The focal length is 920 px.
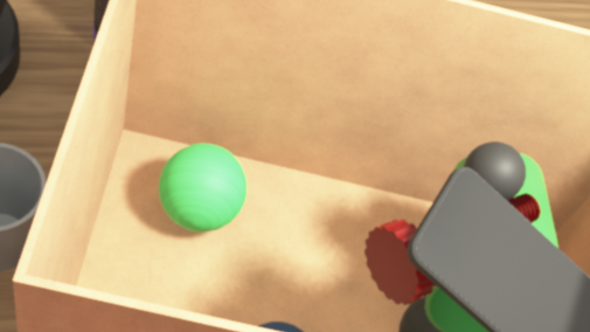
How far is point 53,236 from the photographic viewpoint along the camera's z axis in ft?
1.61

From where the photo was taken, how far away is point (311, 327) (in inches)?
26.98

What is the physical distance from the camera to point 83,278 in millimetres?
667

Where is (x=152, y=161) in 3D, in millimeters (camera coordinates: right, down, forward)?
(-114, -3, 737)

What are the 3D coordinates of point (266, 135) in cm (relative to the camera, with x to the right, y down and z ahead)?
(-2.2, -2.4, 73.0)

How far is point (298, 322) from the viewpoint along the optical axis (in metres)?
0.69

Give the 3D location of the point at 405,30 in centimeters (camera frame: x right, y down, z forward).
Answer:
(7.3, -8.9, 62.0)

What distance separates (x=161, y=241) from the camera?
699 mm

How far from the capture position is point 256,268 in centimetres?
70.3

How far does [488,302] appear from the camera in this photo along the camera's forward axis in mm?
519

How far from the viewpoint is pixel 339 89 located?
2.216ft

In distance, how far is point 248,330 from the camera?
1.429 feet
